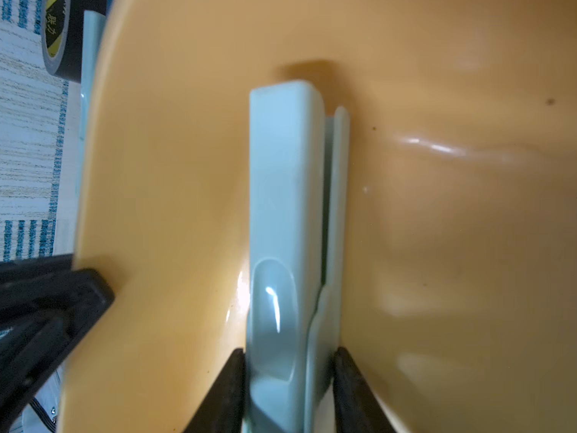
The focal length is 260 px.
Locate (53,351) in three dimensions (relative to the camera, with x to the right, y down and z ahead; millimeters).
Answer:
(-82, 44, 90)

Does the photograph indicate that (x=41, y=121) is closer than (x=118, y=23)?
No

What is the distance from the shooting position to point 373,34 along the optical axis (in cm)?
6.4

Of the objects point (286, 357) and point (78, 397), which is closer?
point (286, 357)

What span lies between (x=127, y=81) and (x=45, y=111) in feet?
1.44

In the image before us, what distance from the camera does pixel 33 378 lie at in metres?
0.09

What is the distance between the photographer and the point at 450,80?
0.213 feet

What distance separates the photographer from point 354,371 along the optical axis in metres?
0.08

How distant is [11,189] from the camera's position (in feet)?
1.25

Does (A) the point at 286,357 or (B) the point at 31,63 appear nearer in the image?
(A) the point at 286,357

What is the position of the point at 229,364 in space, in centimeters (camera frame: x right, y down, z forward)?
(-1.9, 4.4, 8.2)

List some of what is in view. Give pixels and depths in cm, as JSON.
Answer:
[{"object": "pale green pliers", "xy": [285, 189], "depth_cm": 7.1}]

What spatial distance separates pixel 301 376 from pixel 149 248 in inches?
2.95

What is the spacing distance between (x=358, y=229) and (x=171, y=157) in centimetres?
7.3

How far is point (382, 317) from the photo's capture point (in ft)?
0.31

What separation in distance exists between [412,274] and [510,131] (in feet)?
0.15

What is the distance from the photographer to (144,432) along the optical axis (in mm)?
120

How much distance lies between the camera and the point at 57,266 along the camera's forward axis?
9.3cm
